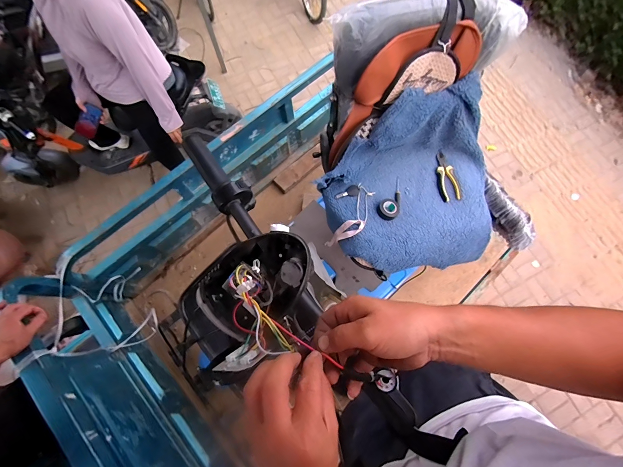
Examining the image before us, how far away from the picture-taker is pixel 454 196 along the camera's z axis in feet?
2.652

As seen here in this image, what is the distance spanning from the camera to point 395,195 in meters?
0.822

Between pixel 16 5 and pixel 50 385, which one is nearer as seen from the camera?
pixel 50 385

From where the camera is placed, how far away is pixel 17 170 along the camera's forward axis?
1.708 m

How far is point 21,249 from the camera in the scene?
1828mm

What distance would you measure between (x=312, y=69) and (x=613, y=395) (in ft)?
3.832

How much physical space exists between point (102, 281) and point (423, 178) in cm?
118.4

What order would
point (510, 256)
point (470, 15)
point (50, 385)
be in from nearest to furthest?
point (470, 15) < point (50, 385) < point (510, 256)

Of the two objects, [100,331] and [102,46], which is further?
[102,46]

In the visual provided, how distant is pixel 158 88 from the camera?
1284 mm

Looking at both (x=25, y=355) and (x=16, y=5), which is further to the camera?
(x=16, y=5)

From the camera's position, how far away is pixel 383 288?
1131mm

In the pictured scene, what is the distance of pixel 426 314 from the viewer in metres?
0.255

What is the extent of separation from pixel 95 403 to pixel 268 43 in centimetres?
268.7

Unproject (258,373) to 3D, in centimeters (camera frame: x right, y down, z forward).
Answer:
(-4.8, 12.8, 25.2)

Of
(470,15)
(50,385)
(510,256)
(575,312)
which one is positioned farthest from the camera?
(510,256)

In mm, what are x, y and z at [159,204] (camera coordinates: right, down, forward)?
(-1082, -210, 1980)

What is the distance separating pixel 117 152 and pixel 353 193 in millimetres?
1784

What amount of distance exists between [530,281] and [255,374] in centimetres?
227.1

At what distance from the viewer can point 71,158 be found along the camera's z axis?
1788 mm

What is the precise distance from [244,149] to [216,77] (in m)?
1.631

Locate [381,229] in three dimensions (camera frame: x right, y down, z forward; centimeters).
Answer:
(19.3, -1.1, 77.0)

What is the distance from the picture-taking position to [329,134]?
76.1 centimetres
